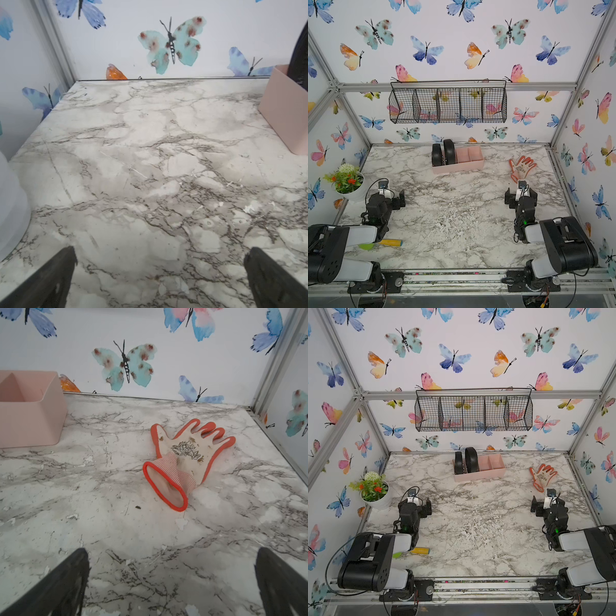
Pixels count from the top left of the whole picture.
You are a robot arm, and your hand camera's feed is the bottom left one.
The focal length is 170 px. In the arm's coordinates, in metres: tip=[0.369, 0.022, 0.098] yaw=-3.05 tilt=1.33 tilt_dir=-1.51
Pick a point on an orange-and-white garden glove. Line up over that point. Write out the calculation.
Orange-and-white garden glove: at (186, 452)
Where the gripper would land: (157, 603)
Error right in the image ≈ 0.036 m
Error up in the image ≈ 0.178 m
Image right, in the arm's axes = (cos(yaw), sin(yaw)) = (cos(-3.05), sin(-3.05)) = (-0.996, -0.091)
Image up, in the arm's axes = (-sin(yaw), cos(yaw)) = (0.091, -0.996)
Move = error right × image right + error up × image up = 0.036 × (-0.996, -0.091) + 0.178 × (0.091, -0.996) = (-0.020, -0.181) m
Target = tip + move = (0.369, 0.022) + (-0.020, -0.181) = (0.349, -0.159) m
Length of the move = √((-0.020)² + (-0.181)²) = 0.182 m
Lined up before moving (within 0.02 m)? 0.182 ≥ 0.02, so no
